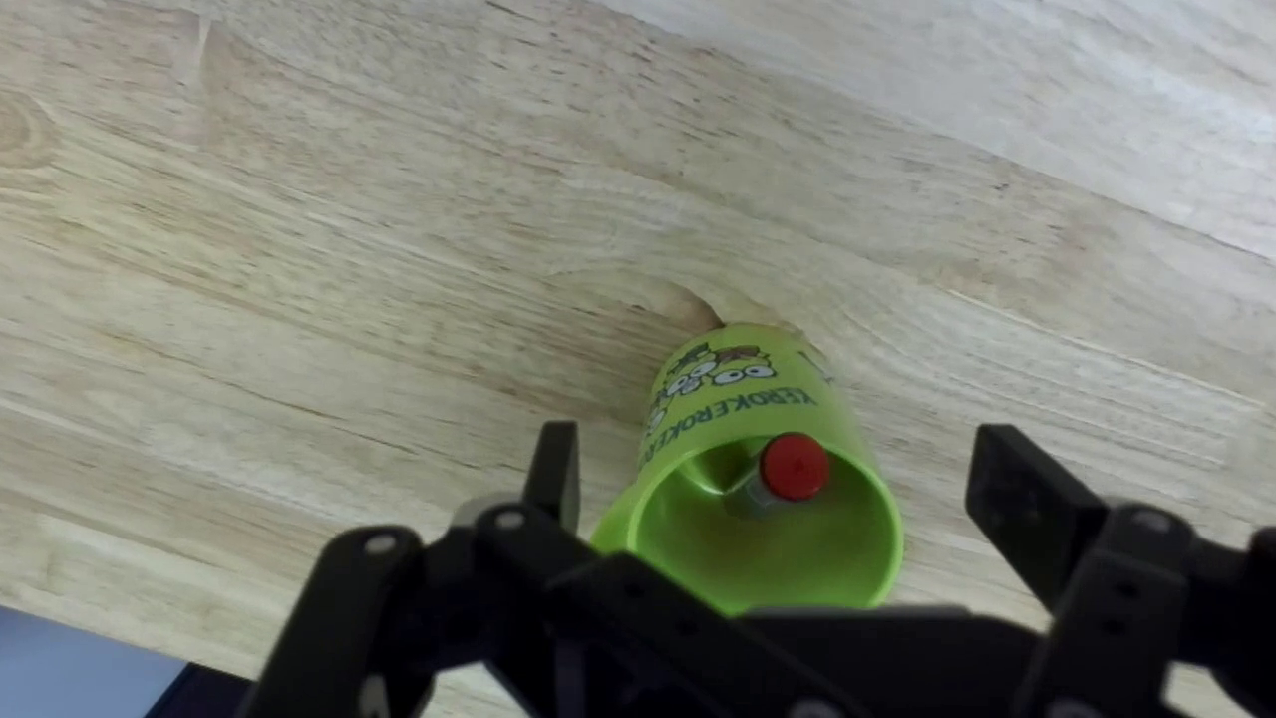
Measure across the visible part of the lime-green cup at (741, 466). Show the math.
True size ≈ 8.8 cm
Edge pixels: (646, 428), (901, 531)
Apparent size = √((901 − 646)² + (531 − 428)²) = 275 px
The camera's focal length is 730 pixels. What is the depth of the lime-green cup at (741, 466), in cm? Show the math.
Depth = focal length × true size / apparent size = 730 × 8.8 / 275 = 23.4 cm
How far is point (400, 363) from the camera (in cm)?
31.7
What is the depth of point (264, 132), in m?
0.283
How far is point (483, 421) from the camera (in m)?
0.325
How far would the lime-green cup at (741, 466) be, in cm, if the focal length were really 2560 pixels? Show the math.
Depth = focal length × true size / apparent size = 2560 × 8.8 / 275 = 81.9 cm
